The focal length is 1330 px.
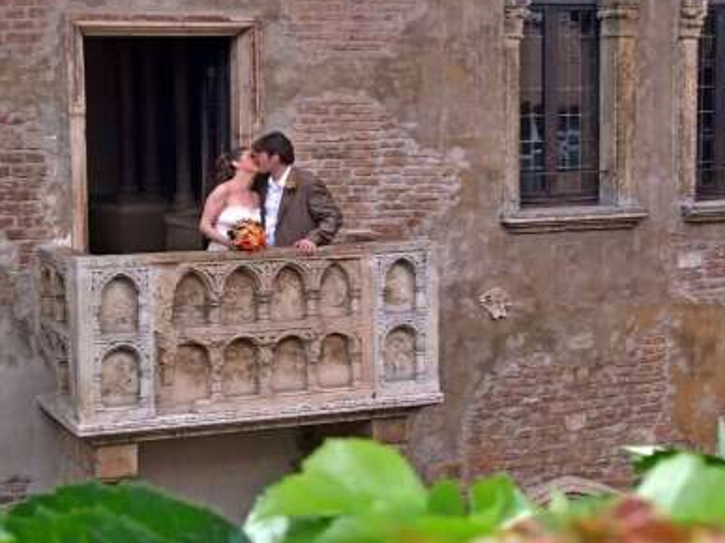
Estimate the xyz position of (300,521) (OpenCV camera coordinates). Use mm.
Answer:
(-49, 197, 1056)

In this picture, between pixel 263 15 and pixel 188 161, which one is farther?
pixel 188 161

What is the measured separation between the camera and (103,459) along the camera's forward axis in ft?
25.3

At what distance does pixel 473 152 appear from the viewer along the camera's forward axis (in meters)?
9.73

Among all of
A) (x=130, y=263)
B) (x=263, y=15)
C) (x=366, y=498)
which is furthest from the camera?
(x=263, y=15)

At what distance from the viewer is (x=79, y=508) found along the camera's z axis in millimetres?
1047

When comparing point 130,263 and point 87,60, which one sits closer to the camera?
point 130,263

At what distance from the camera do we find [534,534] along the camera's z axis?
29.3 inches

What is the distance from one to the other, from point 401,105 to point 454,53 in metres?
0.56

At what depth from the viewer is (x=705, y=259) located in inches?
423

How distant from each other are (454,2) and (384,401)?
3.02m

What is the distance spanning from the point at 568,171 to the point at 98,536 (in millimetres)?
9514

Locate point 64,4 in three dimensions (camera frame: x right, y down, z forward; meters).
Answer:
(-1.87, -1.68, 8.25)

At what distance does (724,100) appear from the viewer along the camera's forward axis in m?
10.8

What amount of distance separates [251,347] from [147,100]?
4.06m

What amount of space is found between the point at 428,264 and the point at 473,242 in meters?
1.51

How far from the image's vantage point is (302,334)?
8075 mm

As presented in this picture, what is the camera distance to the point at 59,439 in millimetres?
8428

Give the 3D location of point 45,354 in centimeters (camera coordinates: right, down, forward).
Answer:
(-201, 53, 838)

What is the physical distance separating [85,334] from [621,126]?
15.4ft

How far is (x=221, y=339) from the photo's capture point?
308 inches

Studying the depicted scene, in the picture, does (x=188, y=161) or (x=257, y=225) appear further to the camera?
(x=188, y=161)

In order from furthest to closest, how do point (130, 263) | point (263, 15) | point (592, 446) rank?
point (592, 446) > point (263, 15) > point (130, 263)
